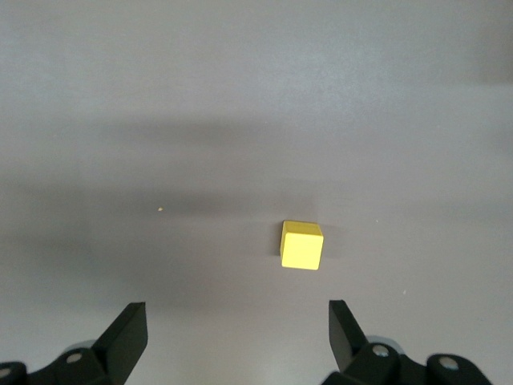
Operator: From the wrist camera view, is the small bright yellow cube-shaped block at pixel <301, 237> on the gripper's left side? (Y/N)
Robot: N
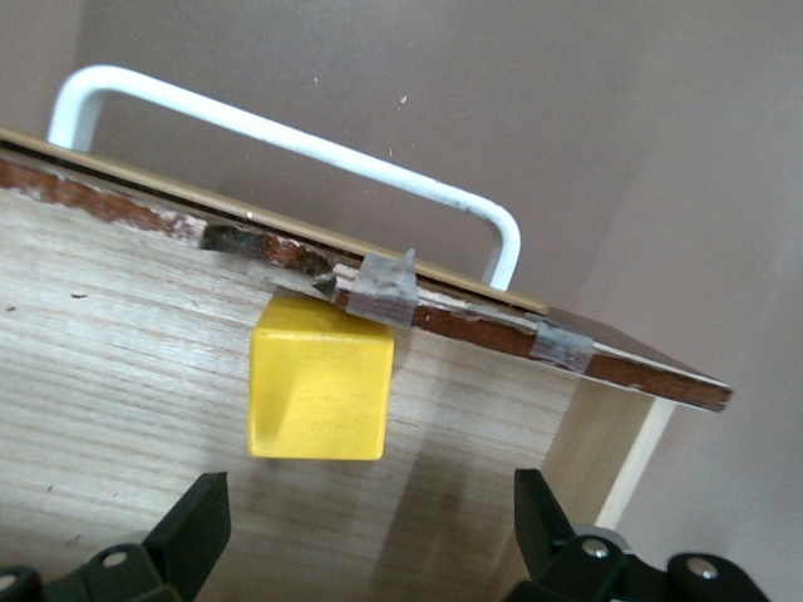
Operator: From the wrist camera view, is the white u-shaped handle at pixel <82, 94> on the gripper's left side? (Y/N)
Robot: Y
